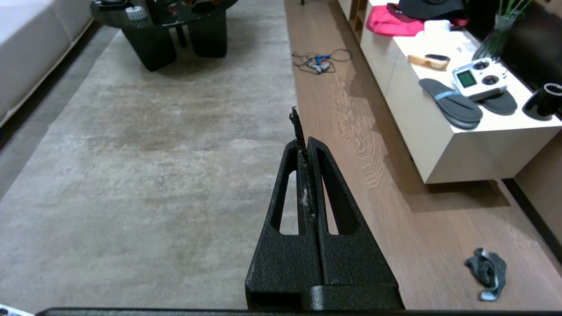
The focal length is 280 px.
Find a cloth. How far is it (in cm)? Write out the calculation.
Position in the image: (486, 271)
Endpoints: (476, 278), (506, 265)
Span in the image = sqrt((506 - 476)^2 + (278 - 265)^2) = 33 px
True span ≈ 10.6 cm
Distance = focal length * true span / span in the image = 280 * 10.6 / 33 = 89.9 cm
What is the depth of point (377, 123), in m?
1.543
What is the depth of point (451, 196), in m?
1.228
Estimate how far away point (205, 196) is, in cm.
126.7
